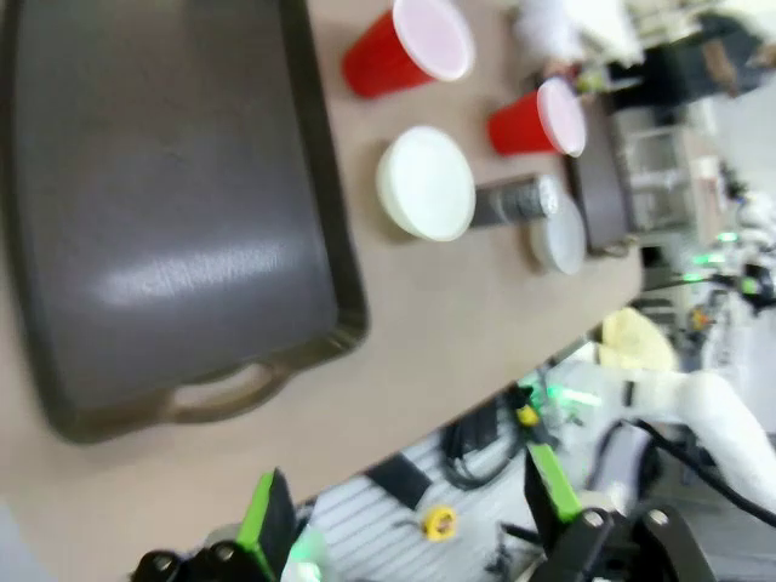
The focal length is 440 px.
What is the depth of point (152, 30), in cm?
28.3
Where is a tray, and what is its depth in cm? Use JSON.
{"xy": [187, 278], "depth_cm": 31.7}
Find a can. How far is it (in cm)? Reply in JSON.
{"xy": [526, 199], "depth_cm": 43.2}
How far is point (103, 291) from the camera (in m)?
0.274
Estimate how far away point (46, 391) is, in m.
0.239
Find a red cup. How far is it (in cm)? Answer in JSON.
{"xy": [418, 43], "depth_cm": 32.7}
